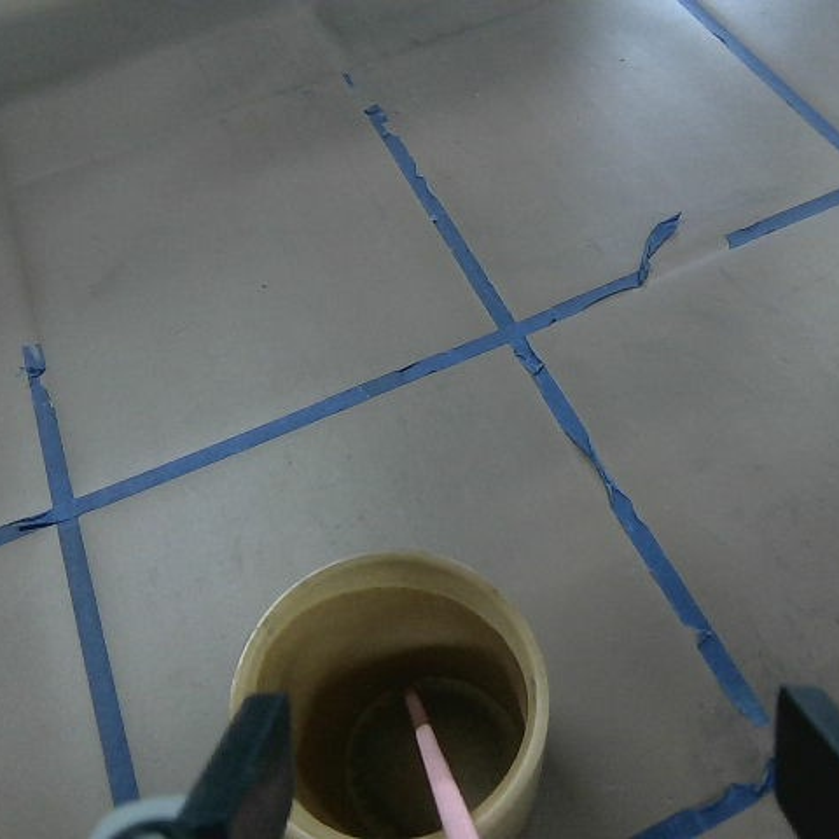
forward gap from the jaw tips along the gripper's axis to the pale-pink chopstick: 7.9 centimeters
the pale-pink chopstick alignment move from the gripper's centerline: 2.5 centimeters left / 4.6 centimeters down
